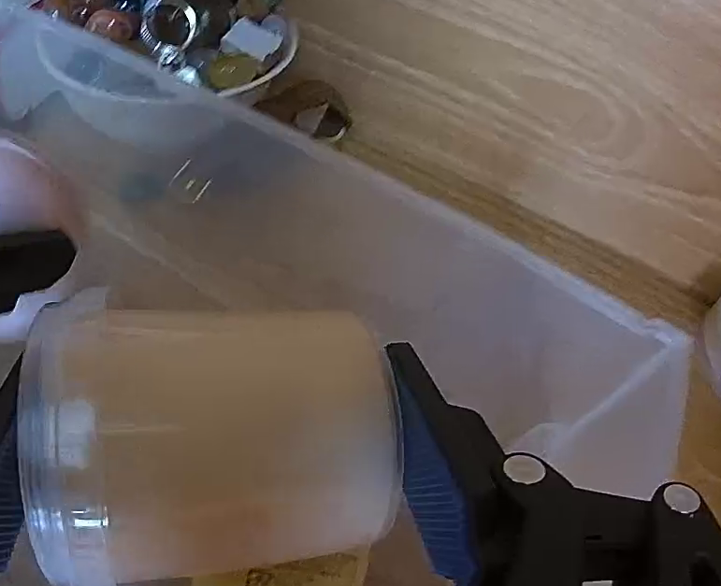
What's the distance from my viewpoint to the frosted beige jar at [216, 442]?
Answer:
9.3 centimeters
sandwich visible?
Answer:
No
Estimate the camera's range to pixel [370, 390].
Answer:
11.0 centimeters
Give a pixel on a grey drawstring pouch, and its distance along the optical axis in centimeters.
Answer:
This image doesn't seem to have a grey drawstring pouch in it.
